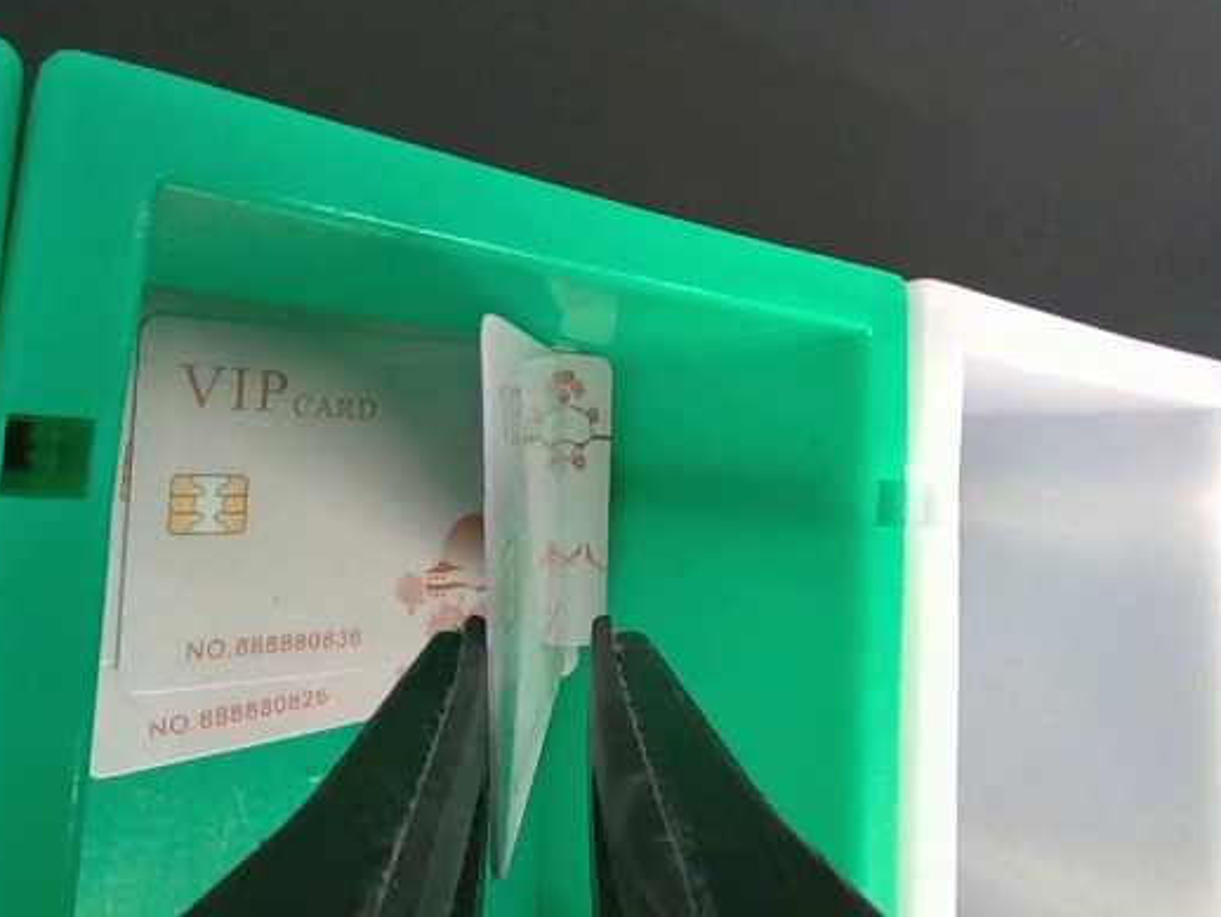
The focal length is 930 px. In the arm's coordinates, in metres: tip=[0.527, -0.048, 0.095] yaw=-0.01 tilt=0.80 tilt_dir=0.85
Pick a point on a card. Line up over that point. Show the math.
Card: at (305, 538)
Going straight down, the gripper lands at: (337, 611)
Gap right in the image ~ -0.005 m
Gap up in the image ~ 0.011 m
Image right, in the arm's axes = (cos(yaw), sin(yaw)) = (cos(-0.01), sin(-0.01)) = (1.000, -0.010)
Image up, in the arm's axes = (-sin(yaw), cos(yaw)) = (0.010, 1.000)
Move = gap right * image right + gap up * image up = -0.005 * (1.000, -0.010) + 0.011 * (0.010, 1.000) = (-0.005, 0.011) m
New position = tip + move = (0.527, -0.048) + (-0.005, 0.011) = (0.522, -0.037) m
Distance to move = sqrt((-0.005)**2 + 0.011**2) = 0.012 m
Lined up before the move (within 0.02 m)? 0.012 < 0.02, so yes
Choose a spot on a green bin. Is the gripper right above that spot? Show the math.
Green bin: at (755, 352)
Going straight down, the gripper lands at: (337, 611)
Gap right in the image ~ 0.055 m
Gap up in the image ~ 0.041 m
Image right, in the arm's axes = (cos(yaw), sin(yaw)) = (cos(-0.01), sin(-0.01)) = (1.000, -0.010)
Image up, in the arm's axes = (-sin(yaw), cos(yaw)) = (0.010, 1.000)
Move = gap right * image right + gap up * image up = 0.055 * (1.000, -0.010) + 0.041 * (0.010, 1.000) = (0.055, 0.040) m
New position = tip + move = (0.527, -0.048) + (0.055, 0.040) = (0.582, -0.008) m
Distance to move = sqrt(0.055**2 + 0.040**2) = 0.068 m
Lined up (within 0.02 m)? 0.068 >= 0.02, so no
